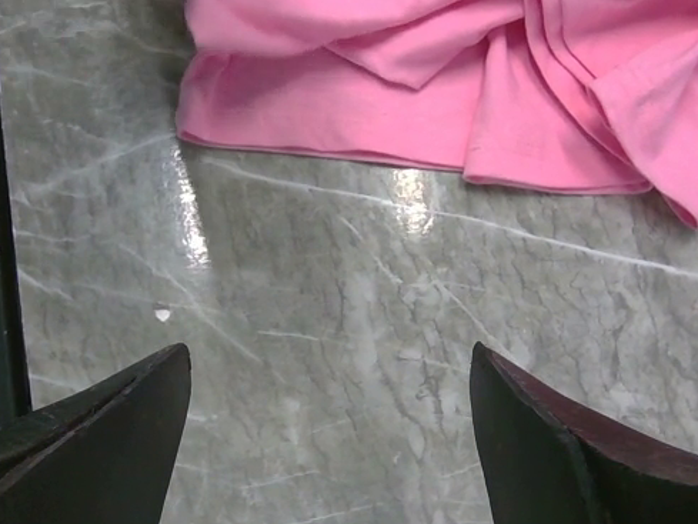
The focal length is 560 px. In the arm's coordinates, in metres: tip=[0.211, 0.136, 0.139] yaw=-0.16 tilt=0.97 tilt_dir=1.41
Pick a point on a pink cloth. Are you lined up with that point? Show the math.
Pink cloth: at (553, 72)
Spot straight below the gripper: (340, 353)
Error right in the image ≈ 0.107 m
Error up in the image ≈ 0.140 m
Image right, in the arm's axes = (cos(yaw), sin(yaw)) = (cos(-0.16), sin(-0.16)) = (0.987, -0.159)
Image up, in the arm's axes = (-sin(yaw), cos(yaw)) = (0.159, 0.987)
Move = error right × image right + error up × image up = 0.107 × (0.987, -0.159) + 0.140 × (0.159, 0.987) = (0.128, 0.121) m
Target = tip + move = (0.211, 0.136) + (0.128, 0.121) = (0.339, 0.257) m
Length of the move = √(0.128² + 0.121²) = 0.176 m
Lined up (within 0.02 m)? 0.176 ≥ 0.02, so no
